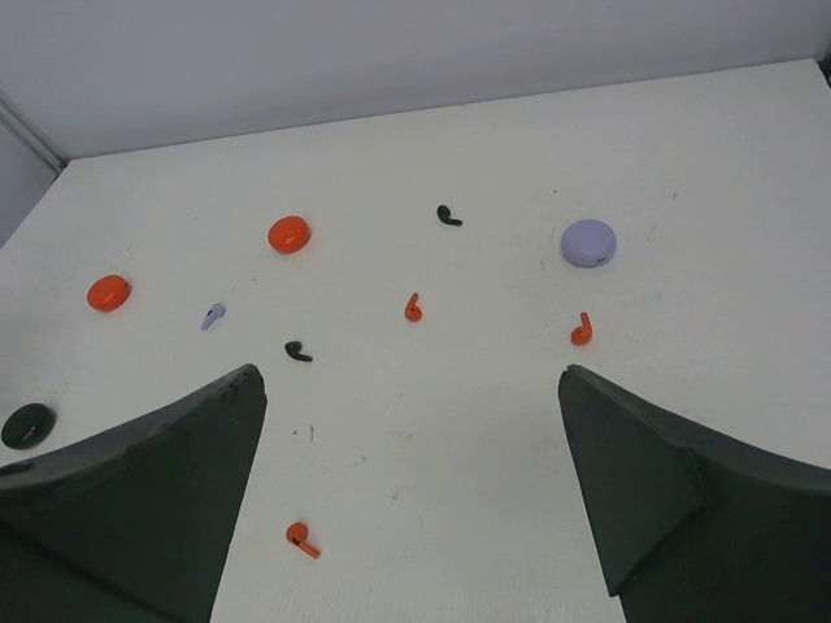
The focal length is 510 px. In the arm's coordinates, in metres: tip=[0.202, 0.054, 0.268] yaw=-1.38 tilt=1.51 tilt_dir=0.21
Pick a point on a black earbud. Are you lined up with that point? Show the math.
Black earbud: at (443, 210)
Going straight down, the gripper lands at: (506, 550)
Gap right in the image ≈ -0.034 m
Gap up in the image ≈ 0.342 m
Image right, in the arm's axes = (cos(yaw), sin(yaw)) = (cos(-1.38), sin(-1.38)) = (0.190, -0.982)
Image up, in the arm's axes = (-sin(yaw), cos(yaw)) = (0.982, 0.190)
Move = gap right * image right + gap up * image up = -0.034 * (0.190, -0.982) + 0.342 * (0.982, 0.190) = (0.329, 0.098) m
New position = tip + move = (0.202, 0.054) + (0.329, 0.098) = (0.531, 0.152) m
Distance to move = sqrt(0.329^2 + 0.098^2) = 0.343 m
Lined up (within 0.02 m)? 0.343 >= 0.02, so no
